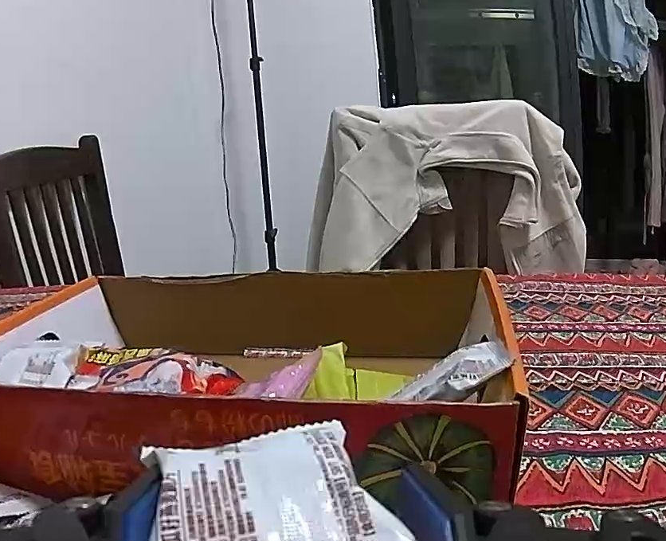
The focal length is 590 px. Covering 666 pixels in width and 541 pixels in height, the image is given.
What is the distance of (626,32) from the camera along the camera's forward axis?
2173mm

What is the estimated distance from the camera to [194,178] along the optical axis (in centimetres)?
171.7

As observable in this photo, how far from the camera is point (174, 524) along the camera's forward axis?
0.351 ft

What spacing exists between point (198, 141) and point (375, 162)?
0.756 meters

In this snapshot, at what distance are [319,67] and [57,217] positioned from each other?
107.4cm

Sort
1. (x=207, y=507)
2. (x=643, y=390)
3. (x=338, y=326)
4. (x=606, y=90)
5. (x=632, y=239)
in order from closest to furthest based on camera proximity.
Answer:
(x=207, y=507), (x=643, y=390), (x=338, y=326), (x=606, y=90), (x=632, y=239)

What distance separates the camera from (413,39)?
1921mm

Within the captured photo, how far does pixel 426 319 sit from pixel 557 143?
83.5 centimetres

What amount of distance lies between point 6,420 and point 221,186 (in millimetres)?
1676

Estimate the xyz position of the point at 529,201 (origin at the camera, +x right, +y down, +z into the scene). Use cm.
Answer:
(39.1, -14.3, 113.3)

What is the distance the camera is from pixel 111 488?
258 millimetres

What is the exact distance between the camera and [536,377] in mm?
399

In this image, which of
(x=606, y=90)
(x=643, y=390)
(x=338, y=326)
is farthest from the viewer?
(x=606, y=90)

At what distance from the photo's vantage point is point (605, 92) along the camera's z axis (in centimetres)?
280.9

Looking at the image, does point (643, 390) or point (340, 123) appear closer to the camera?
point (643, 390)

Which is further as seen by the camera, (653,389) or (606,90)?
(606,90)

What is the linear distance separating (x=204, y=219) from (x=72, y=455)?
5.085ft

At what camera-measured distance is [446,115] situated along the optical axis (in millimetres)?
1181

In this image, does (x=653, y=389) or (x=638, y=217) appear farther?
(x=638, y=217)

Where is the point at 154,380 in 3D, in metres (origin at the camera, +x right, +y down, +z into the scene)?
(-0.108, 0.066, 0.344)

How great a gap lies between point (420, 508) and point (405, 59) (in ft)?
6.546

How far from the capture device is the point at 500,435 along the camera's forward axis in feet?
0.711

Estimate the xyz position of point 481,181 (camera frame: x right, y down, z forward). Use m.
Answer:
(0.305, -0.187, 1.185)
